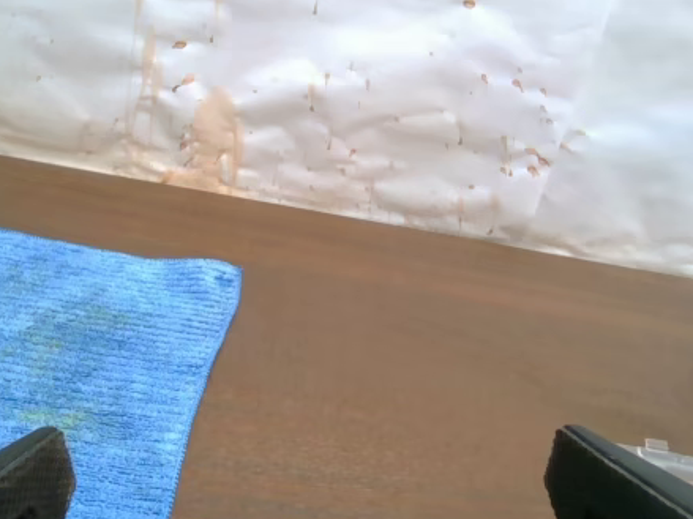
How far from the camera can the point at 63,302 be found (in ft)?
1.21

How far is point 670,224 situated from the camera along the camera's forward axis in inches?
25.90

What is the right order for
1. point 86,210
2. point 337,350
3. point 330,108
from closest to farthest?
point 337,350 < point 86,210 < point 330,108

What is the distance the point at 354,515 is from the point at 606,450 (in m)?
0.23

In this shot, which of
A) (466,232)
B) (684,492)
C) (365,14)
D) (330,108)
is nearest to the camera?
(684,492)

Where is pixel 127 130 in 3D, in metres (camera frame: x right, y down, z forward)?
(-0.258, -0.152, 0.579)

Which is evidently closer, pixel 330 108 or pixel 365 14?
pixel 365 14

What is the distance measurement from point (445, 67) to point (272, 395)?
1.327 ft

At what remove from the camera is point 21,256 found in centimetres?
40.6

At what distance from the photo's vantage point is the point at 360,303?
0.46 m

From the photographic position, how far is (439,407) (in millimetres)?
367

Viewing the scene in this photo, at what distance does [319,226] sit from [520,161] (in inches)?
9.56

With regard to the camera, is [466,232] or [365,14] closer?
[365,14]

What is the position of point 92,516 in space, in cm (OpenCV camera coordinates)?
(-12.5, 12.7, 23.6)

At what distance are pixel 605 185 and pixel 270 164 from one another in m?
0.39

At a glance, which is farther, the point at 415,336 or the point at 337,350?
the point at 415,336

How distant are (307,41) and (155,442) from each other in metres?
0.44

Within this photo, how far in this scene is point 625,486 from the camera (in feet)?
0.24

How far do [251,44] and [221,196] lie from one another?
172 mm

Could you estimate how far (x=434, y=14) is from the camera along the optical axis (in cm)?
54.3

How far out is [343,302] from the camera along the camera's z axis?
1.505 ft

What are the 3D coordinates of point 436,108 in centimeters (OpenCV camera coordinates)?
(9.8, -16.8, 58.2)

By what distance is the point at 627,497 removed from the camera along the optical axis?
0.07 metres
